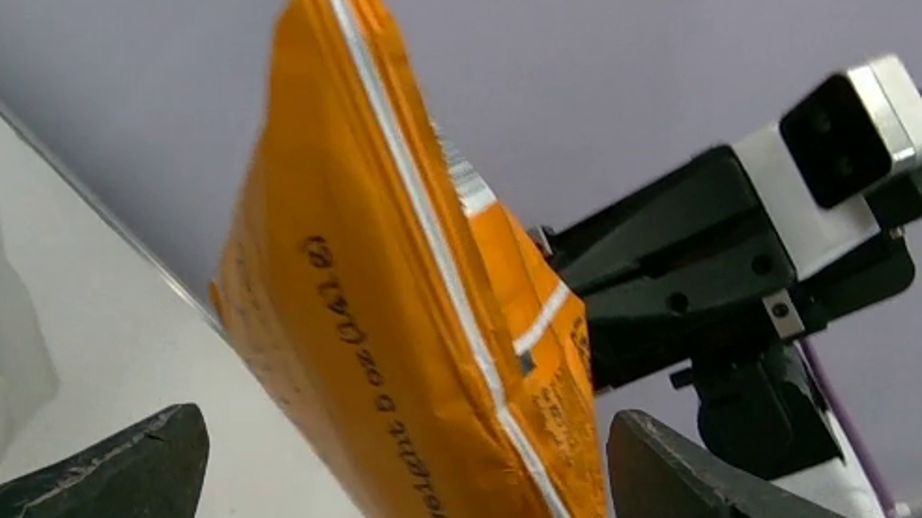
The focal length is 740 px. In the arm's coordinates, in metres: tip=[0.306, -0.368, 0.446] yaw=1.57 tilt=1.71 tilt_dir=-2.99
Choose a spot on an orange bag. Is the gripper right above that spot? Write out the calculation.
Orange bag: at (490, 397)
Spot straight below the gripper: (402, 422)
Gap right in the image ≈ 0.007 m
Gap up in the image ≈ 0.000 m
Image right, in the arm's axes = (cos(yaw), sin(yaw)) = (cos(1.57), sin(1.57)) = (0.001, 1.000)
Image up, in the arm's axes = (-sin(yaw), cos(yaw)) = (-1.000, 0.001)
Move = gap right × image right + gap up × image up = 0.007 × (0.001, 1.000) + 0.000 × (-1.000, 0.001) = (0.000, 0.007) m
New position = tip + move = (0.306, -0.368) + (0.000, 0.007) = (0.306, -0.361) m
Length of the move = √(0.000² + 0.007²) = 0.007 m
Lined up (within 0.02 m)? 0.007 < 0.02, so yes
